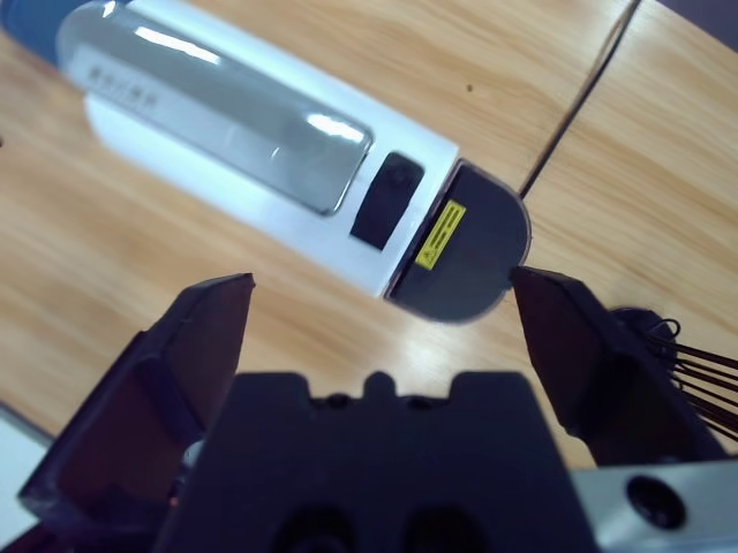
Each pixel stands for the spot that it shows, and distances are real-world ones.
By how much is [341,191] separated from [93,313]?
41.3 cm

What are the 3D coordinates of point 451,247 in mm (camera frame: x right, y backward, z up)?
(48, -224, 30)

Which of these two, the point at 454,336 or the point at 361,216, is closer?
the point at 361,216

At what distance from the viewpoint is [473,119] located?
14.78 inches

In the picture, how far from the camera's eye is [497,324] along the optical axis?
395 millimetres

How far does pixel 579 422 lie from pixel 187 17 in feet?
0.82

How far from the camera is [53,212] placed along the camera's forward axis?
402 mm

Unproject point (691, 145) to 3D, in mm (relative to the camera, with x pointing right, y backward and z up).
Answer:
(344, -367, 162)

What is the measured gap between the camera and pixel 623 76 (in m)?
0.36

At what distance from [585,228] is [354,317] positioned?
27.8 cm

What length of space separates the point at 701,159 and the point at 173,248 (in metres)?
0.61

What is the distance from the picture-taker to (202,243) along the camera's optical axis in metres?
0.40

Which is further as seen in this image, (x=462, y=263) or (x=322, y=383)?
(x=322, y=383)

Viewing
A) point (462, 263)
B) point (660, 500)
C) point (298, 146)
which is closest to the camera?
point (660, 500)

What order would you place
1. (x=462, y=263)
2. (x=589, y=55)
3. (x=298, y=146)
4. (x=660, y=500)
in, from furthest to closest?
(x=589, y=55)
(x=462, y=263)
(x=298, y=146)
(x=660, y=500)

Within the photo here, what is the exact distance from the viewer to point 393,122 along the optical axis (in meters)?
0.18

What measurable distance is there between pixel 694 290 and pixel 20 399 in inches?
32.92

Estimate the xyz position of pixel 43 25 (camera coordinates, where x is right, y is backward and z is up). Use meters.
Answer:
(-0.402, -0.380, 0.320)

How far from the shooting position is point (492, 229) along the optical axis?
221 mm

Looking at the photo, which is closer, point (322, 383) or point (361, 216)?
point (361, 216)

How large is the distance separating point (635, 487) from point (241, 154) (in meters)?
0.19

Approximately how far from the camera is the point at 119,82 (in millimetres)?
171

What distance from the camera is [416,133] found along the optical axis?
0.594 feet
